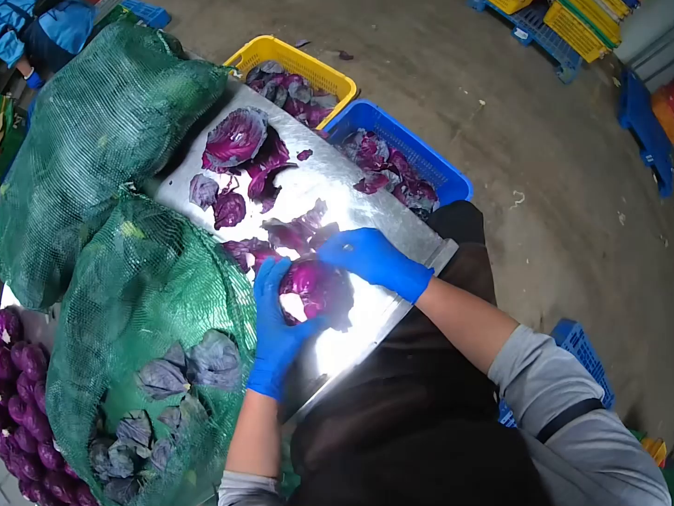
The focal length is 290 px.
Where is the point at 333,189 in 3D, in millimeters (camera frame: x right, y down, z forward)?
(-7, -113, 497)

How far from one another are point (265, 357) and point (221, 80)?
1.645 feet

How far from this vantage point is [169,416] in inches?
18.03

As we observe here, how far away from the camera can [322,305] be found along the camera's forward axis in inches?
14.89

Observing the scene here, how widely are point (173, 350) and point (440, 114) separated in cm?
163.4

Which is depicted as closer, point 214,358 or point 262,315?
point 262,315

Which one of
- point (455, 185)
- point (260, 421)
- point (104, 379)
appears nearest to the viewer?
point (260, 421)

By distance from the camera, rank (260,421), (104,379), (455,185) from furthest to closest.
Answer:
(455,185) > (104,379) > (260,421)

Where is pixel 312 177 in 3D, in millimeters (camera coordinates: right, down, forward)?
(-44, -135, 502)

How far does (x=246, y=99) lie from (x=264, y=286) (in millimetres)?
400

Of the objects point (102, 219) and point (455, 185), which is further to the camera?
point (455, 185)

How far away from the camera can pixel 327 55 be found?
141.7 cm

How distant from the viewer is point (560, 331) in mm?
1368

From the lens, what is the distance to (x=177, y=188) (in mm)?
503

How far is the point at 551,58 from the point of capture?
5.104 feet

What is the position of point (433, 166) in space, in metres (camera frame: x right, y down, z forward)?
(0.416, -0.373, 1.144)

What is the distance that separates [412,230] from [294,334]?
0.273m

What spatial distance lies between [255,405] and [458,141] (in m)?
1.573

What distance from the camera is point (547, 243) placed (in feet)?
4.692

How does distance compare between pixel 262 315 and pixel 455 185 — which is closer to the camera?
pixel 262 315

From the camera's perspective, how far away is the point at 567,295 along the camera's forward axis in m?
1.474

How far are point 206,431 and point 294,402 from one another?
171 mm

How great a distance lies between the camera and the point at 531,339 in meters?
0.259
